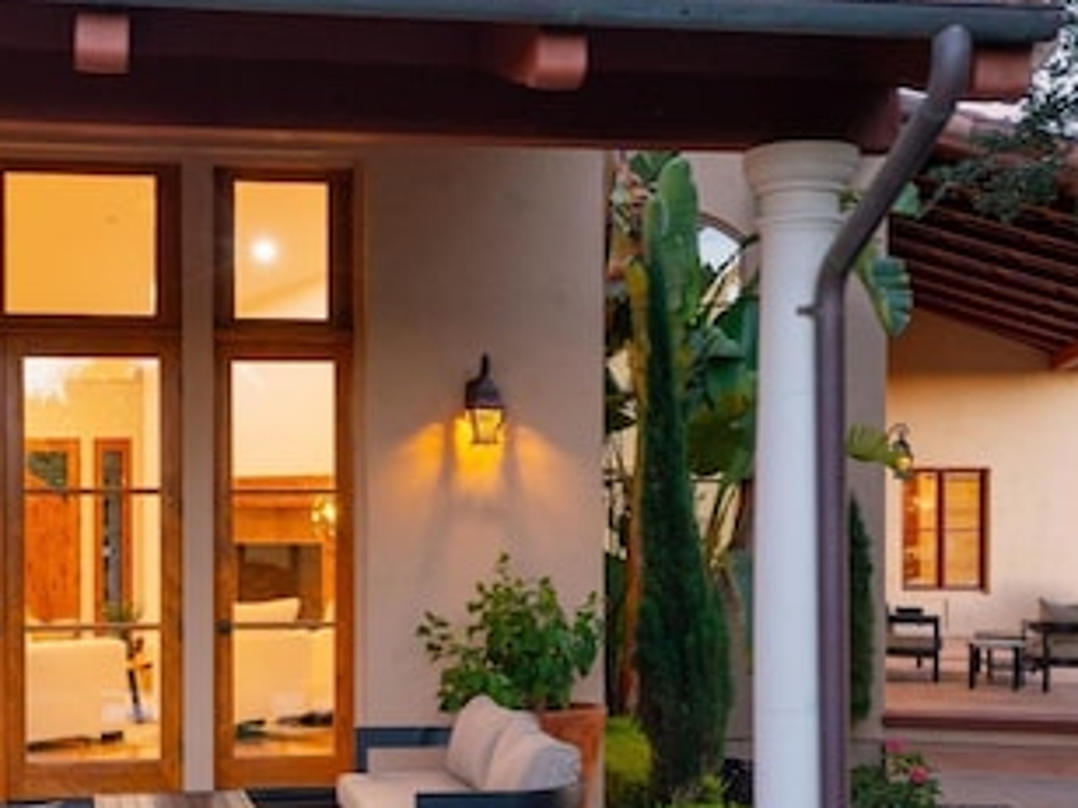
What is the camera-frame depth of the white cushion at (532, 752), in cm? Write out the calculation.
Edges: (488, 763), (581, 763)
Real span across the view ≈ 33.1 cm
Span in pixels = 581 − 488 = 93 px
Focal length ≈ 1540 px
Distance from the camera = focal length × real span / span in pixels = 1540 × 33.1 / 93 = 548.1 cm
